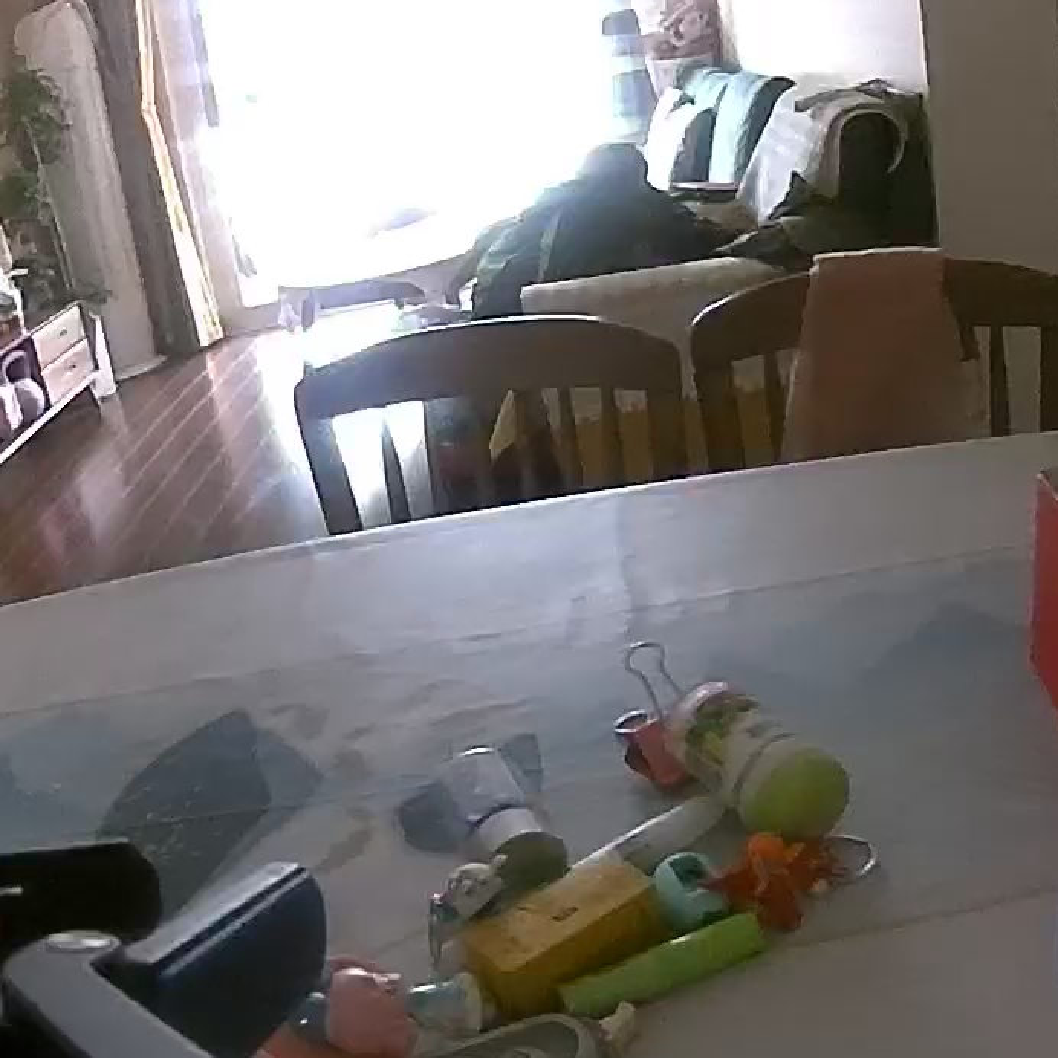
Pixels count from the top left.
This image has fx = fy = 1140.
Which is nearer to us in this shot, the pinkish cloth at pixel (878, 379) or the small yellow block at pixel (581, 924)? The small yellow block.
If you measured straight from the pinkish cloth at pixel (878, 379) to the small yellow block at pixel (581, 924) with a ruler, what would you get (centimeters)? 90.6 centimeters.
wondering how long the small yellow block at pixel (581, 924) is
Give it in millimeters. 70 millimeters.
